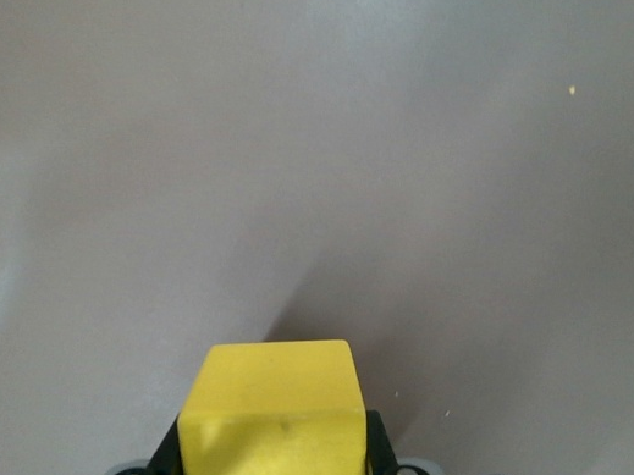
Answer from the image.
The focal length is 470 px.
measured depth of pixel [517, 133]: 40.1 centimetres
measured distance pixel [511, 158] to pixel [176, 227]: 30.0 centimetres
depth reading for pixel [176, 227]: 42.9 centimetres
